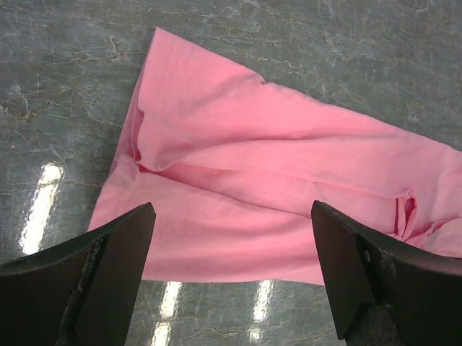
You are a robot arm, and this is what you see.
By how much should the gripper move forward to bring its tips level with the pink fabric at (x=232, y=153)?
112 mm

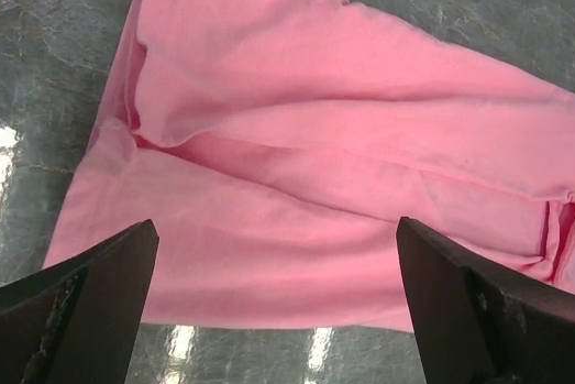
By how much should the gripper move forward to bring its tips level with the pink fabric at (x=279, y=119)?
105 mm

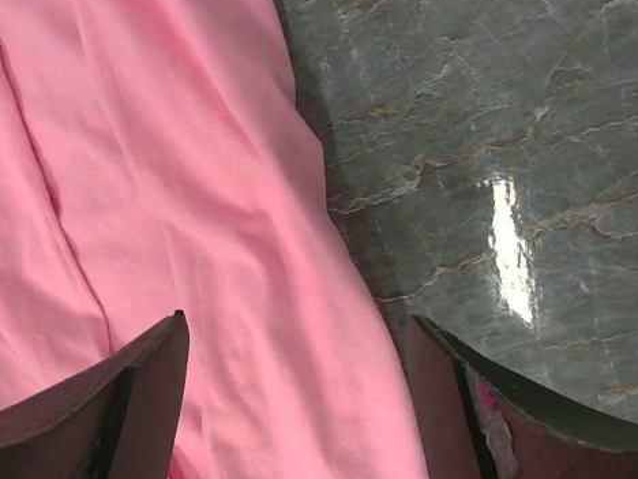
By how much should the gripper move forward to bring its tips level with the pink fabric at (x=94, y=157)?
95 mm

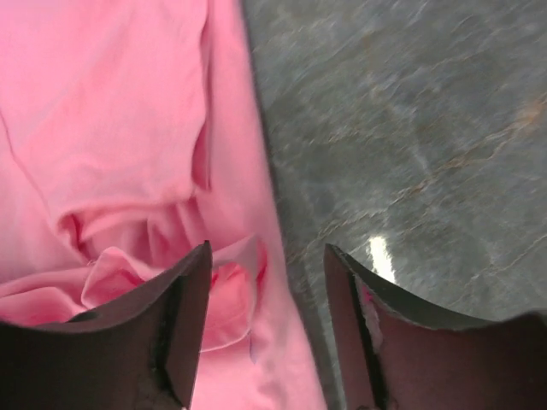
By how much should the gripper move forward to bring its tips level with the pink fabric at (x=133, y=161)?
68 mm

